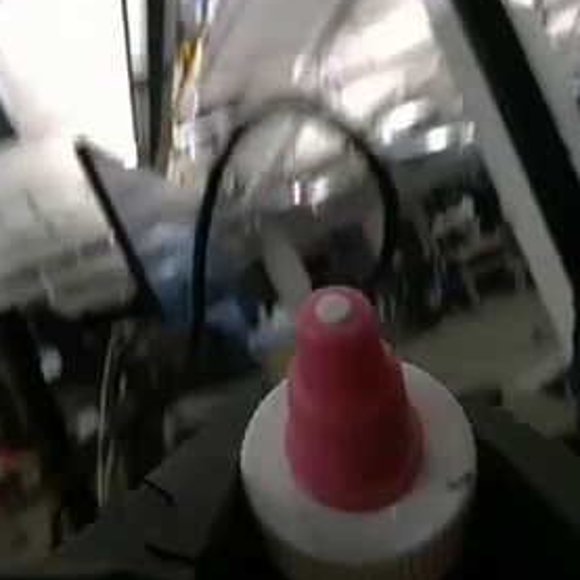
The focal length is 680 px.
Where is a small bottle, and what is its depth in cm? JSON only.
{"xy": [359, 455], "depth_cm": 6.9}
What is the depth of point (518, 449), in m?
0.086
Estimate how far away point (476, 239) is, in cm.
455.9
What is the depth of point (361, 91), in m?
4.403
